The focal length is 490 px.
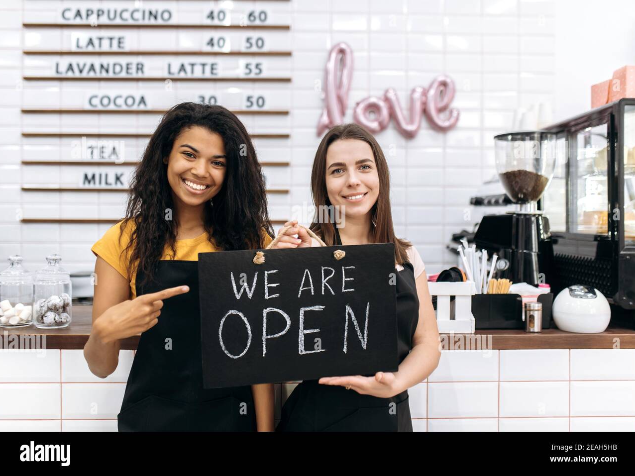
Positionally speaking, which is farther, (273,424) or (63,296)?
(63,296)

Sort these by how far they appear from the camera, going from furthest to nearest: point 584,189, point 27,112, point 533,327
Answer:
point 27,112
point 584,189
point 533,327

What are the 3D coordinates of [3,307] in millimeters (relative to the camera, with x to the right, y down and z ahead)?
(-1035, 228, 1633)

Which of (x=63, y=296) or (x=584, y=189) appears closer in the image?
(x=63, y=296)

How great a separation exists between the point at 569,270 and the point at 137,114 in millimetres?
2574

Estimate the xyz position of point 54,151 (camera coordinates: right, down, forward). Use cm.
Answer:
(-163, -54, 309)

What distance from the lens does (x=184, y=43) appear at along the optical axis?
3078mm

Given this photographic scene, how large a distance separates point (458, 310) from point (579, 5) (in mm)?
2580

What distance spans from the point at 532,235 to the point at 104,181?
248 cm

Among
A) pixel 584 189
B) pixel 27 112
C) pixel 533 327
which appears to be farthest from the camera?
pixel 27 112

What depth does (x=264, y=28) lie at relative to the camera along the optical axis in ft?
10.1

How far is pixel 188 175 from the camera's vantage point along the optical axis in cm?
129

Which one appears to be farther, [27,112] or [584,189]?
[27,112]

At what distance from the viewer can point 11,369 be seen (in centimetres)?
157

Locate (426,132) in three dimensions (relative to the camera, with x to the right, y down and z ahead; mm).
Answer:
(698, -677, 3161)

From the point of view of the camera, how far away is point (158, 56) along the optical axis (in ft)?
10.1

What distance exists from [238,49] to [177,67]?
392 mm

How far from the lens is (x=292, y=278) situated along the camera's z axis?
46.7 inches

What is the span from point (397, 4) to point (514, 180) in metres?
1.66

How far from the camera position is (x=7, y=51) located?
3.07 metres

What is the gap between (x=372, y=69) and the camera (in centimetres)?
314

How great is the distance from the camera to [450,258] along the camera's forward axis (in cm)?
319
